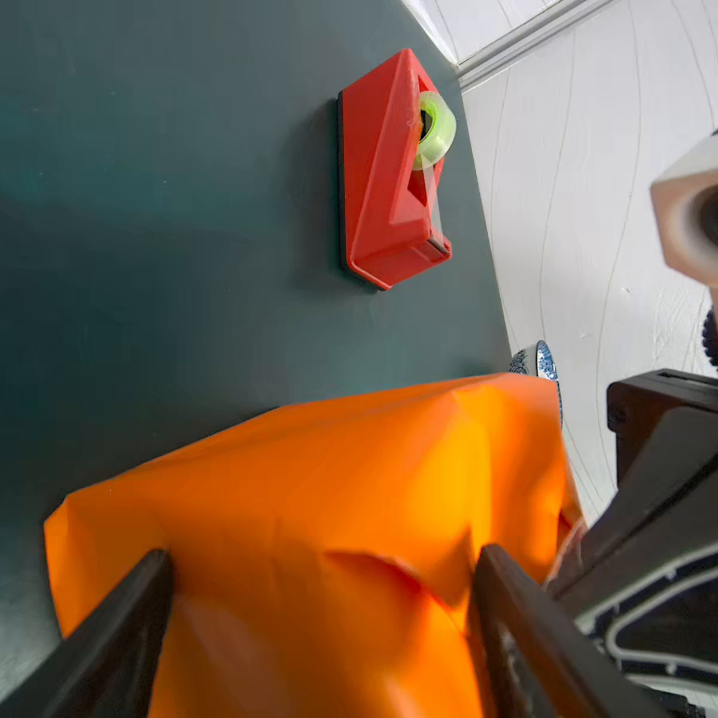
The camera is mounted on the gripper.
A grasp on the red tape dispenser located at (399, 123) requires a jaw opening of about 7.8 centimetres.
